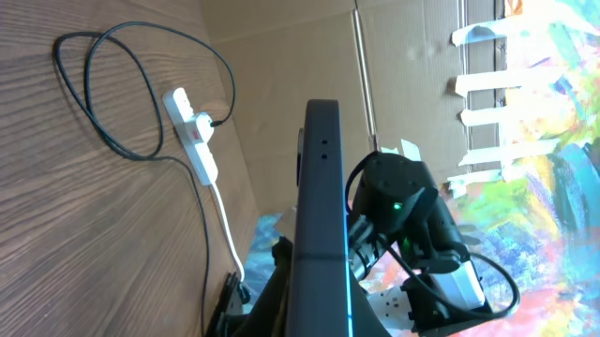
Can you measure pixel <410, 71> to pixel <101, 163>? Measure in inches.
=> 34.5 in
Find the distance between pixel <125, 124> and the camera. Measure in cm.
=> 44.0 cm
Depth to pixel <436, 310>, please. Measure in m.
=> 0.494 m
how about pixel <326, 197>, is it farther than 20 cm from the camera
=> no
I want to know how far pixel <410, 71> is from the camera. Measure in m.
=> 0.950 m
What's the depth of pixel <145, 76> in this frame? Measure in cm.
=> 51.8 cm
